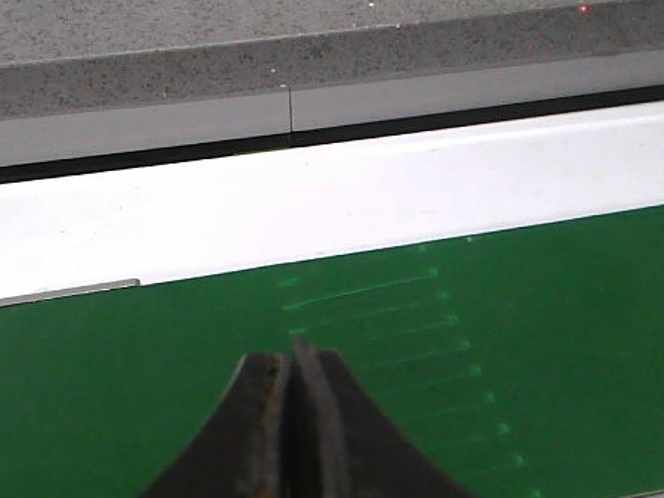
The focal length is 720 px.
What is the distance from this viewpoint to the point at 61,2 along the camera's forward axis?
52.5cm

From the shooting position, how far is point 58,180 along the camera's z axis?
1.737 ft

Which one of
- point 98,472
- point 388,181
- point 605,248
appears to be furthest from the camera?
point 388,181

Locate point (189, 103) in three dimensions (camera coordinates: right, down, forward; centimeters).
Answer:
(-10.4, -10.6, 51.9)

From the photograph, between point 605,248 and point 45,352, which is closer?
point 45,352

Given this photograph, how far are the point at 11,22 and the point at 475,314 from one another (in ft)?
1.268

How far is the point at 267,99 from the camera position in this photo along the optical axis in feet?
1.735

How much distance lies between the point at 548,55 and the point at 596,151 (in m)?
0.079

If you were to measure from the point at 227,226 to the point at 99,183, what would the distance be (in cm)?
11.2

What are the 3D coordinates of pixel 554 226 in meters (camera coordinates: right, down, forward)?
(0.117, -0.012, 0.393)

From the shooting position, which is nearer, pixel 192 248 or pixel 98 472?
pixel 98 472

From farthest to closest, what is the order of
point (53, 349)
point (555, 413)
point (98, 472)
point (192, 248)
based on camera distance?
point (192, 248) → point (53, 349) → point (555, 413) → point (98, 472)

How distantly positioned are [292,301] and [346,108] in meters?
0.235

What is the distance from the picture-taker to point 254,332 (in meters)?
0.343

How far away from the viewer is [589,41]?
0.535 meters

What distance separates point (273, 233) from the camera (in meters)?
0.489

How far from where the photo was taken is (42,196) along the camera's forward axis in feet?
1.696

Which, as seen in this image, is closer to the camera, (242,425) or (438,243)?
(242,425)

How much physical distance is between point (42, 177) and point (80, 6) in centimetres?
13.0

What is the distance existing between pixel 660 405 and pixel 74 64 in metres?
0.393

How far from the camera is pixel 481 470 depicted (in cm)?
29.5

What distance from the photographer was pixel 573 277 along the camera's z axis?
1.204ft

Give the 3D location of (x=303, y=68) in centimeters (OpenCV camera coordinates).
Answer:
(-2.0, -12.8, 50.9)
